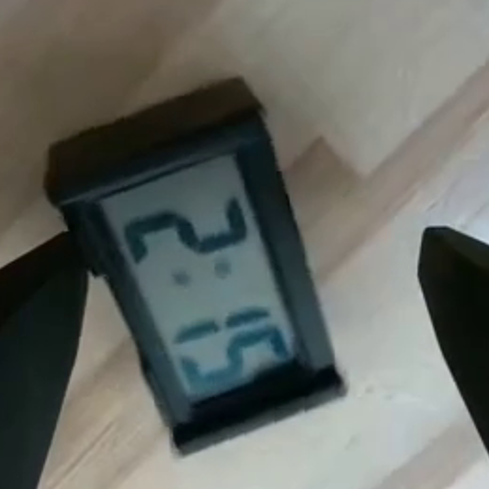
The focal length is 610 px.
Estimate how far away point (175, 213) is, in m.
0.094
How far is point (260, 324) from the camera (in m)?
0.106
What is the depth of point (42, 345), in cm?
8.4
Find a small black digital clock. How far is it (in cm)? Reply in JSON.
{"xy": [198, 277], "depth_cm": 10.0}
